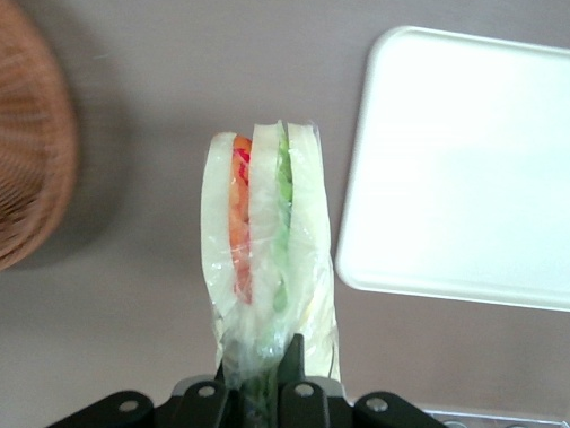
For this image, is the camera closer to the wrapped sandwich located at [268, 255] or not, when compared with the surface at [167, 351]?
yes
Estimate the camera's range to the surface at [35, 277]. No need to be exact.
0.48 metres
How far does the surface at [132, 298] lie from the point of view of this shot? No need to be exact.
0.49 metres
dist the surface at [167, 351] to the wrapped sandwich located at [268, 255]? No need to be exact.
0.41 metres
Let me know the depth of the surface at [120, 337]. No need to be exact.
0.51 metres
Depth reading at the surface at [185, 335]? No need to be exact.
0.50 metres
